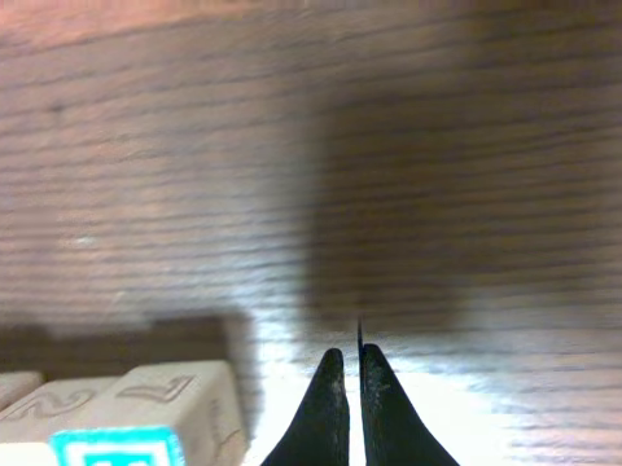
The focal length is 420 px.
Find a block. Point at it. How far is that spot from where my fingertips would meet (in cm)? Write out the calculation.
Where the fingertips would meet: pixel (340, 385), depth ≈ 9.5 cm
Block: pixel (162, 420), depth ≈ 9.1 cm
Ahead = object depth − fingertip depth = 9.1 − 9.5 = -0.4 cm
Right of the fingertips ≈ -3.9 cm
Down from the fingertips ≈ 0.6 cm
Distance = √(ahead² + right² + down²) = √((-0.4)² + (-3.9)² + 0.6²) = 4.0 cm
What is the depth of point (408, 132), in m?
0.099
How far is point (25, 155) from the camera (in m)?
0.114
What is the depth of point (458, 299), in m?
0.103
